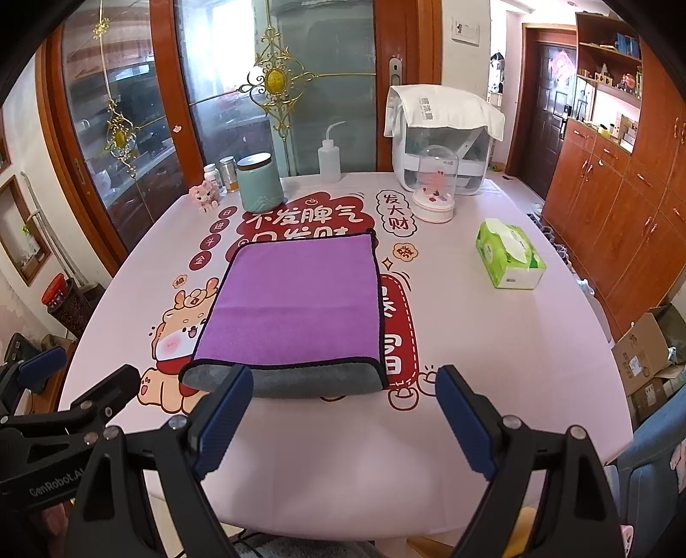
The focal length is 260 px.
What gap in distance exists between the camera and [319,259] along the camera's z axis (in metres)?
0.489

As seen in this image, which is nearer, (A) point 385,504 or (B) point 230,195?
(A) point 385,504

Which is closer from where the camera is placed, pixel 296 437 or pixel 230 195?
pixel 296 437

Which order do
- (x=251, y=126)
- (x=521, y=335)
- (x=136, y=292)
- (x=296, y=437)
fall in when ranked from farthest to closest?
(x=251, y=126)
(x=136, y=292)
(x=521, y=335)
(x=296, y=437)

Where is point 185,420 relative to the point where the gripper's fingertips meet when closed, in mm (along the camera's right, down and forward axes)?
(-59, 9, -54)

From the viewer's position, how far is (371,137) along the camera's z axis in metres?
0.732

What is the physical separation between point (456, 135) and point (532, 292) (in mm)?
424

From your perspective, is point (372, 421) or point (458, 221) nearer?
point (372, 421)

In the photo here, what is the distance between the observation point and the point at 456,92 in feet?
1.532

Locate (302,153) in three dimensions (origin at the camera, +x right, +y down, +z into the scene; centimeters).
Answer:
(-13.9, -47.1, 77.4)

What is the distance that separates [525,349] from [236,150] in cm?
95.6

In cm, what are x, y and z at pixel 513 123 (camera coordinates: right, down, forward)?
(208.6, -210.7, 220.0)

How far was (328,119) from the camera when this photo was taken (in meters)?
0.688

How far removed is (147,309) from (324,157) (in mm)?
600

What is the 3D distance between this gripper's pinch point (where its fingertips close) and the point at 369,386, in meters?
0.199

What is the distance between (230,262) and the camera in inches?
19.56

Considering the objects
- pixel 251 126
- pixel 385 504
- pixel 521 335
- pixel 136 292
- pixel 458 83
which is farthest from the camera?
pixel 251 126

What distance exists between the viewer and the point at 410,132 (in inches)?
21.20

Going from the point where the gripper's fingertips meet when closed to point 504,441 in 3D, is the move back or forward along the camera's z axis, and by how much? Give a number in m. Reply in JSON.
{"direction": "back", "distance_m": 0.061}

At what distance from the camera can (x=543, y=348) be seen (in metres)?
0.337

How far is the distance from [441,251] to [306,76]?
637mm

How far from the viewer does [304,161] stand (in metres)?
0.795

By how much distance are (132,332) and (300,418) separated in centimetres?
38.8

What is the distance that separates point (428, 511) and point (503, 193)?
85.5cm

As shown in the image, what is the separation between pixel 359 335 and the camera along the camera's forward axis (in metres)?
0.379

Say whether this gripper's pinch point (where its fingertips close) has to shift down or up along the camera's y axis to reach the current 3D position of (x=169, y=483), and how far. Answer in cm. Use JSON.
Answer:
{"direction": "down", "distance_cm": 1.7}

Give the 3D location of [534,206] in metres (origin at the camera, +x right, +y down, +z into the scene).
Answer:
(1.989, -0.931, 2.098)
